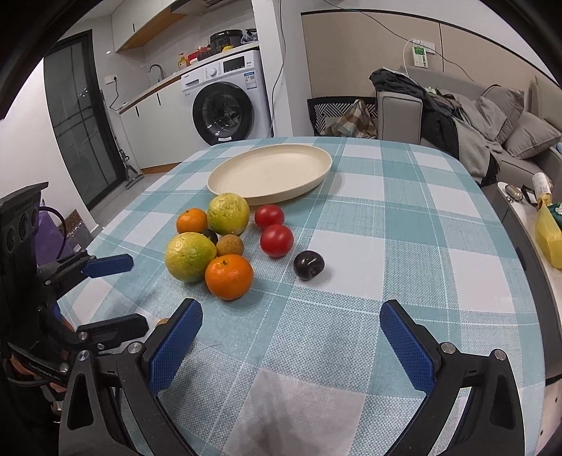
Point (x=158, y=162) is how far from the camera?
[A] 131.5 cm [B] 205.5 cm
[B]
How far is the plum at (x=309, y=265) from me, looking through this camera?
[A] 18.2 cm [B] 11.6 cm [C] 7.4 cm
[A]
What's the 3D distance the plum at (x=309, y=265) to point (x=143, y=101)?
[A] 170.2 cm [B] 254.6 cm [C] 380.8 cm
[B]
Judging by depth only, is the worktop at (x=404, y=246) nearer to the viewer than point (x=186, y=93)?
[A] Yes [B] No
[A]
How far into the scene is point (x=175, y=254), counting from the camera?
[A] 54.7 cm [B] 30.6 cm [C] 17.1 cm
[C]
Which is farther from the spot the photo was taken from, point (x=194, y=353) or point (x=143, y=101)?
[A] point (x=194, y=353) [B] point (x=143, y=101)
[B]
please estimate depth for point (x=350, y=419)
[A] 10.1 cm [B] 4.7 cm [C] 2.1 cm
[A]
